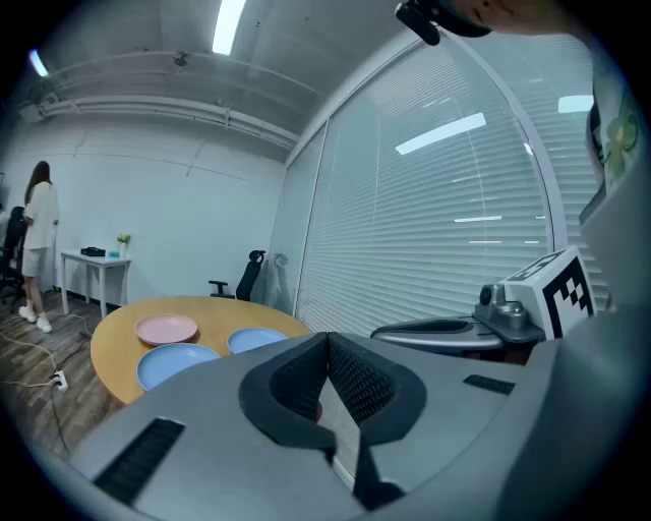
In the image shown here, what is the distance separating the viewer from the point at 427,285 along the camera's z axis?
412mm

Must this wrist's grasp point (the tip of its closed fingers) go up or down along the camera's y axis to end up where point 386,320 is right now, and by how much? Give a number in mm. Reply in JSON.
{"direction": "down", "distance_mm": 167}

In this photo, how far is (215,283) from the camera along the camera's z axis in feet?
5.855

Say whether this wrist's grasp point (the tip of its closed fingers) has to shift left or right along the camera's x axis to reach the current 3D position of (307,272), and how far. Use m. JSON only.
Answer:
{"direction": "left", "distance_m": 0.139}

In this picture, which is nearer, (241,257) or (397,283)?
(397,283)

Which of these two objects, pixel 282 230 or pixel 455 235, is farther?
pixel 282 230

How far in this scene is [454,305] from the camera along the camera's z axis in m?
0.337

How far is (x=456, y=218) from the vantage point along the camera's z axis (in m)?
0.363

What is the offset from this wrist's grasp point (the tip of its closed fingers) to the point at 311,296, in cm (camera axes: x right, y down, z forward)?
(-10.3, 18.9, 83.8)

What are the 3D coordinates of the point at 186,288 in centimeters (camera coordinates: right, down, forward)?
(-195.2, 42.4, 169.4)

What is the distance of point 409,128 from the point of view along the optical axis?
50.8 centimetres

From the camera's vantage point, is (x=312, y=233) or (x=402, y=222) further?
(x=312, y=233)

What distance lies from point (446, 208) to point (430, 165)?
180 millimetres

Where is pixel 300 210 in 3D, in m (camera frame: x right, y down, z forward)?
(-0.237, -0.432, 1.344)

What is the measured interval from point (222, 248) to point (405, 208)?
90.29 inches

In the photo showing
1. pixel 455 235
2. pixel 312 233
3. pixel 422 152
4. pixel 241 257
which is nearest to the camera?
pixel 455 235

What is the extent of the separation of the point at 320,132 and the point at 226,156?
1.680m

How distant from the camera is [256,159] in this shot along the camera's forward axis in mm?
2185

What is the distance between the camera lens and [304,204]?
1287 millimetres

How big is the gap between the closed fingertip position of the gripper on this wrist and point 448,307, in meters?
0.412

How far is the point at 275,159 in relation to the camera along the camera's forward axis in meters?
2.347

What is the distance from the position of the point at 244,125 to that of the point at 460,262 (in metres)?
2.726

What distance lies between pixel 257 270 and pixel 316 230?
105.7 cm

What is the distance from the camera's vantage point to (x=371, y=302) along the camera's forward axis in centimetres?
57.2

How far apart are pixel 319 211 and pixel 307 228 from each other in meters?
0.159

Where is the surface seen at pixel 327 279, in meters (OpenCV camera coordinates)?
(0.000, 0.117, 0.842)

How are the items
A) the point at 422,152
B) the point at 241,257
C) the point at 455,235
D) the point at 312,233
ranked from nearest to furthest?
the point at 455,235, the point at 422,152, the point at 312,233, the point at 241,257
